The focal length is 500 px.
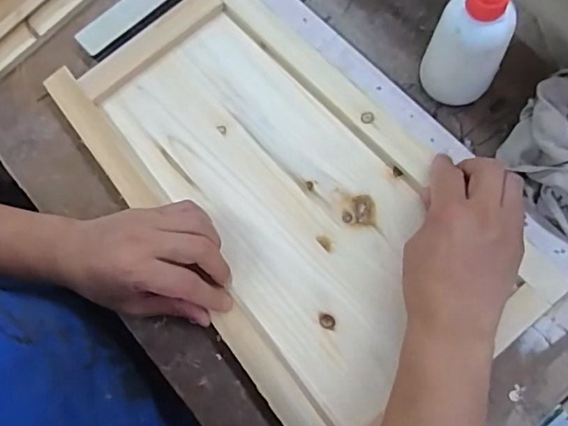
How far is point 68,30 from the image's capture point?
523mm

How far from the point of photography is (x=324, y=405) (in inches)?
15.70

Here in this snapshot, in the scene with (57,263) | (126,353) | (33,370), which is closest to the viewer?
(33,370)

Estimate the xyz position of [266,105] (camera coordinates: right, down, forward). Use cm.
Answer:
(-1.6, -9.8, 47.4)

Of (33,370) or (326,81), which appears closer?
(33,370)

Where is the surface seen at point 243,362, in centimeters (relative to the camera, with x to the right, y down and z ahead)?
(-3.4, 12.5, 40.9)

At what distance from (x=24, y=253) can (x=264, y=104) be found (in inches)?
9.60

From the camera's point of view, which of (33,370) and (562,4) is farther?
(562,4)

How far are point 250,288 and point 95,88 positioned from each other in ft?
0.80

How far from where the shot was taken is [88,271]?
397mm

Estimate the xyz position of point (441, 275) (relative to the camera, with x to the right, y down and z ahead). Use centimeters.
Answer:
(11.1, 4.5, 35.3)

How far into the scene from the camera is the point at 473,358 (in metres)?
0.32

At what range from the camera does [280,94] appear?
1.559 ft

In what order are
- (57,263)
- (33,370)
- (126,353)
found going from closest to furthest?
(33,370) < (57,263) < (126,353)

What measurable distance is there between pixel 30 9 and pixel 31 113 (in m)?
0.10

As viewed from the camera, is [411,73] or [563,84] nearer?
[563,84]

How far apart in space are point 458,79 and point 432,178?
0.09m

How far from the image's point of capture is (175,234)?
38.9 centimetres

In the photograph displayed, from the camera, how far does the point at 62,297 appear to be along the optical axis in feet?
1.37

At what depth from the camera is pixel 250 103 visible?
477mm

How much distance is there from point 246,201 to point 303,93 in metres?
0.11

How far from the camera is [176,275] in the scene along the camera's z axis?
38.3cm

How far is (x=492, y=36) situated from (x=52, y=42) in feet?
1.35
